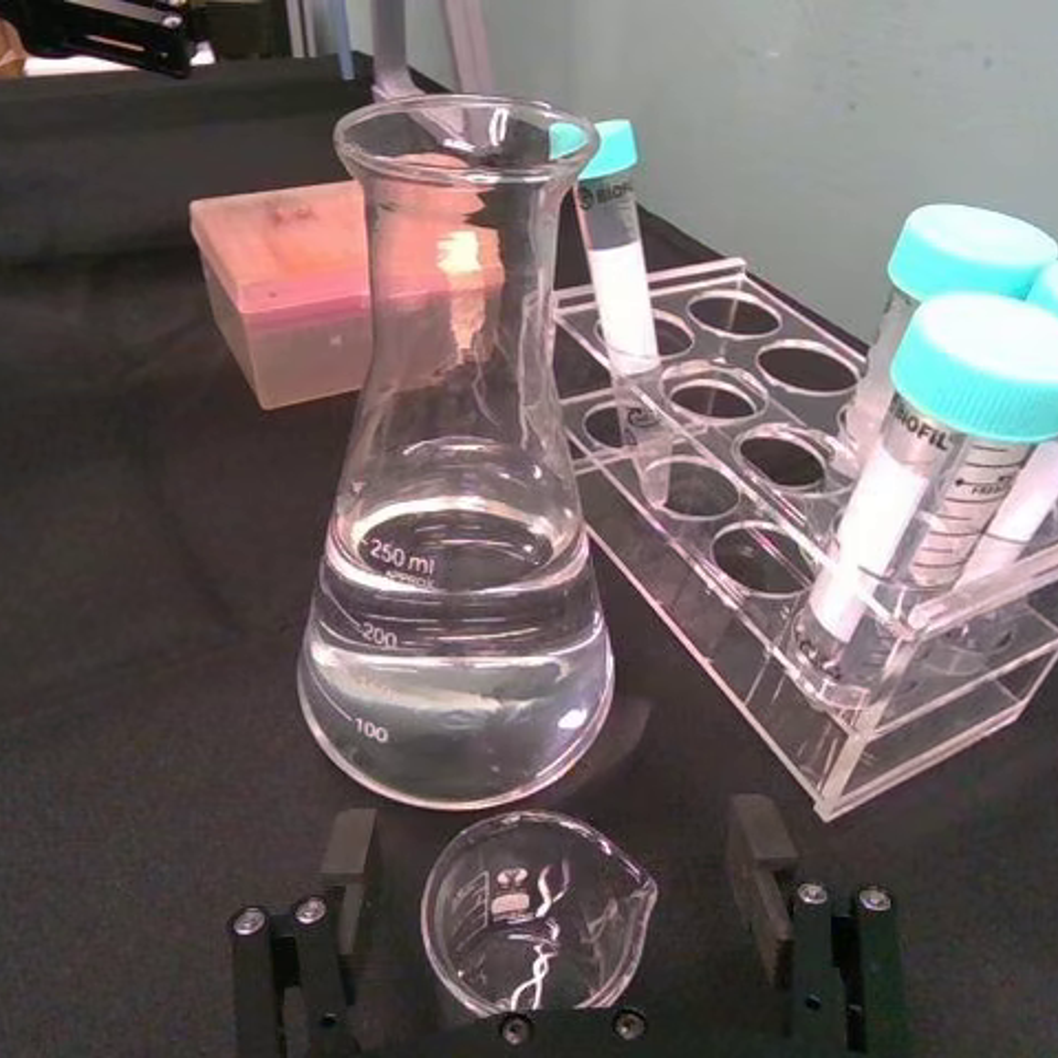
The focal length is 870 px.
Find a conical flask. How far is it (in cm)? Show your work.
Pixel: (455, 662)
Edges: (446, 809), (496, 98)
Size in the image = √((496 − 446)² + (809 − 98)²) = 713 px
Physical size ≈ 15.7 cm
Distance = focal length × physical size ÷ size in the image = 870 × 15.7 ÷ 713 = 19.2 cm
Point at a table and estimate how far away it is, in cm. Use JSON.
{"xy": [84, 552], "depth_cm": 27.9}
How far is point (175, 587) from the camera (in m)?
0.27
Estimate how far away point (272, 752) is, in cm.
22.7
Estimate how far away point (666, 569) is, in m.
0.27
